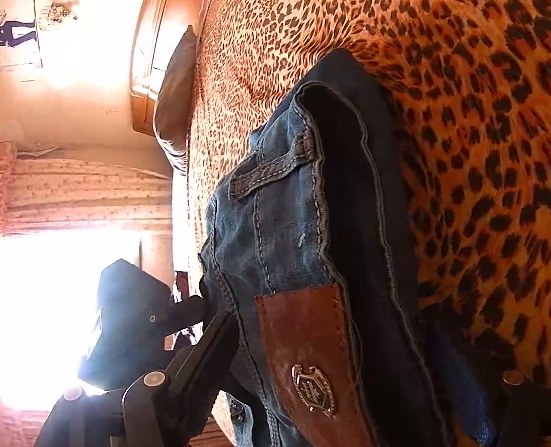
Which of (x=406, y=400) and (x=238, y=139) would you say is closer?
(x=406, y=400)

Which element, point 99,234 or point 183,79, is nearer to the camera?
point 183,79

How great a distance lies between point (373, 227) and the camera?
10.5cm

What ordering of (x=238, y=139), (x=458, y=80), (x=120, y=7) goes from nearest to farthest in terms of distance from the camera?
1. (x=458, y=80)
2. (x=238, y=139)
3. (x=120, y=7)

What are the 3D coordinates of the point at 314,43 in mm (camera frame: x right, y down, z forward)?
(23, -133, 200)

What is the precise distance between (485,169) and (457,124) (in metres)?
0.022

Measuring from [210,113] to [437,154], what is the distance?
0.491 metres

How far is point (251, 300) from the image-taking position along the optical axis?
0.149 metres

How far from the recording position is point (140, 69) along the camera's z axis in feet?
6.407

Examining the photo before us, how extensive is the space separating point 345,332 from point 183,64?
37.51 inches

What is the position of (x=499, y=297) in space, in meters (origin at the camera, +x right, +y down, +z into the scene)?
(0.076, 0.026, 0.084)

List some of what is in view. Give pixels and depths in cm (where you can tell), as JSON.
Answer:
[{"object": "dark pillow", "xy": [176, 89], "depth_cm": 79.2}, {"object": "wooden headboard", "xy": [161, 39], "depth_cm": 167.3}, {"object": "jeans", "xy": [322, 265], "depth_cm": 10.2}, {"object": "bright curtained window", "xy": [50, 300]}]

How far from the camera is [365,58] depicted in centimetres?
14.9

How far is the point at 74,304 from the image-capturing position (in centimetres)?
238.4

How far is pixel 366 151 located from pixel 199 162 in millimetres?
519

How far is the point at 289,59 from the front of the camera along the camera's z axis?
0.236m

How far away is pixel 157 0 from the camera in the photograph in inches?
53.73

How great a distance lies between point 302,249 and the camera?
112 mm
